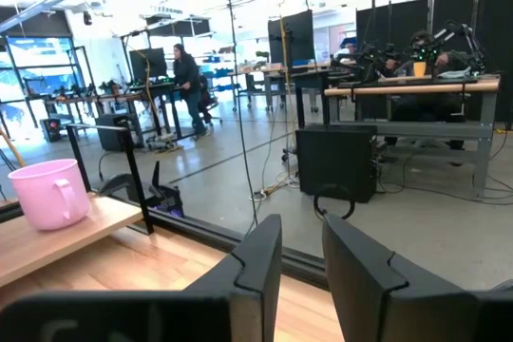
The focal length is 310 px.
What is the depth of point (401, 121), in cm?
252.1
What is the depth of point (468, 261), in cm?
174.9
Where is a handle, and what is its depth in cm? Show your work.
Position in the image: (63, 184)
Endpoints: (62, 178), (72, 216)
Span in pixels = √((72 − 62)² + (216 − 178)²) = 39 px
True span ≈ 6.0 cm
Distance = focal length × true span ÷ span in pixels = 310 × 6.0 ÷ 39 = 47.7 cm
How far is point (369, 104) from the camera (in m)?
2.64
